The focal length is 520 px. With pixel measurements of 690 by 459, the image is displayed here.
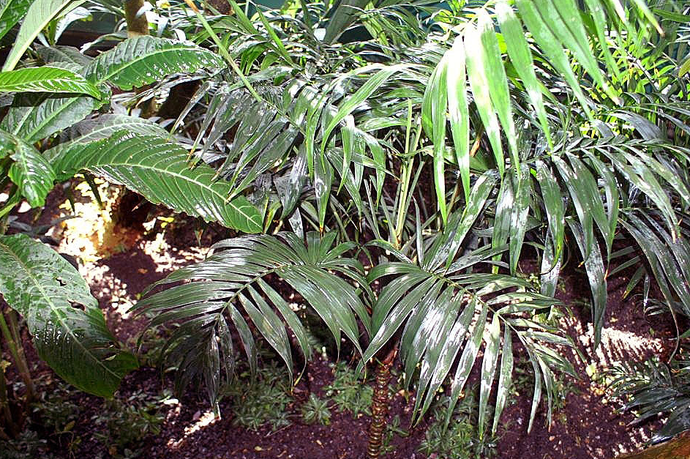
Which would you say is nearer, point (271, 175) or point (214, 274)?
point (214, 274)

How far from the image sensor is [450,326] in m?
0.94

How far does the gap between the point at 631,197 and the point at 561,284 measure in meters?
0.80

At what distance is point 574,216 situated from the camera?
1.09m

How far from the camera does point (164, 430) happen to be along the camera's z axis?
1545 millimetres

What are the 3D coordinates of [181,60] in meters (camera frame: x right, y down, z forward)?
(-0.32, -0.33, 1.00)

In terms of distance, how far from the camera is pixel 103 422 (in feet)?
5.01

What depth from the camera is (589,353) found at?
1.97 metres

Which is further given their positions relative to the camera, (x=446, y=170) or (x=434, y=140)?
(x=446, y=170)

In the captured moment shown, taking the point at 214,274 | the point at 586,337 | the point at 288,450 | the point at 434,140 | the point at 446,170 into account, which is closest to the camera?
the point at 434,140

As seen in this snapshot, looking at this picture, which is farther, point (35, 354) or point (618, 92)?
point (35, 354)

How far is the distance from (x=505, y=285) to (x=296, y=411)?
0.93 meters

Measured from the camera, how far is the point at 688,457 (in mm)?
868

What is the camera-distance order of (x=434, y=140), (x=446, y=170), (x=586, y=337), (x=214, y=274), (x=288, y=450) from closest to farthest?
(x=434, y=140), (x=214, y=274), (x=446, y=170), (x=288, y=450), (x=586, y=337)

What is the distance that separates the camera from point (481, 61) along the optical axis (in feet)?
1.92

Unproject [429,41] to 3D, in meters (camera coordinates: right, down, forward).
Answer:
(0.22, -0.48, 1.32)

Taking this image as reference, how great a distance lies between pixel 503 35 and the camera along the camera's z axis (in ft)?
1.89

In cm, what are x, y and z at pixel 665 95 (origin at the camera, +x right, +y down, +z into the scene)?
(83, -35, 134)

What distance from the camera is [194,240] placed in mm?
2236

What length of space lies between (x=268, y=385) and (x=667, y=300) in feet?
3.85

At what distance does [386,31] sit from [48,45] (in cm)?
88

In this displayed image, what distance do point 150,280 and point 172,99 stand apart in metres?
0.70

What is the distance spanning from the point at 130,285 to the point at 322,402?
2.92 ft
